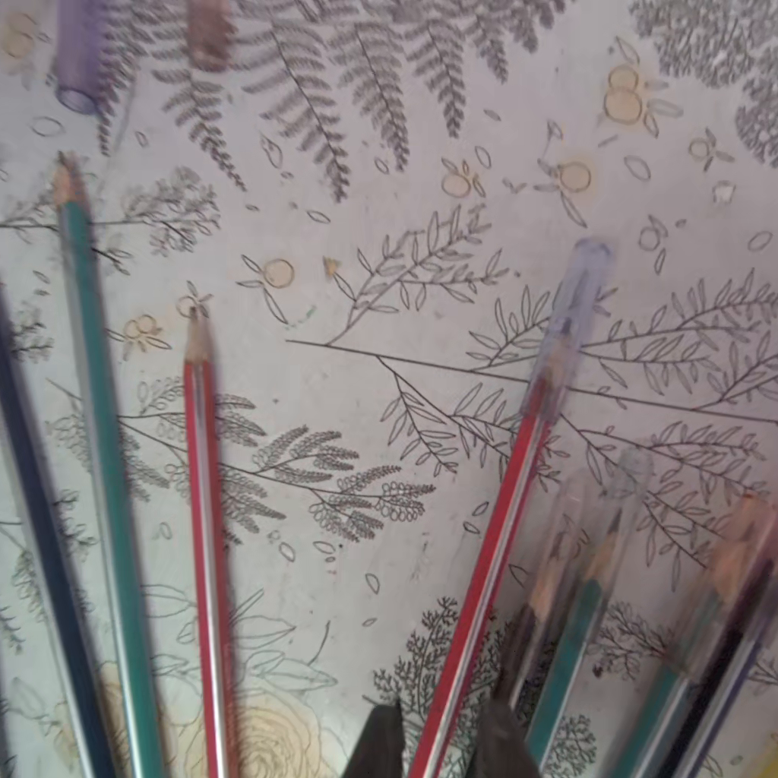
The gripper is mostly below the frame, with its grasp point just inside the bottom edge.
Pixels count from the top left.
[request] What's the spacing between the jaw tips and the red striped pencil at (x=499, y=506)? Answer in centimeters. Round it. Format: JSON
[reply] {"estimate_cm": 6}
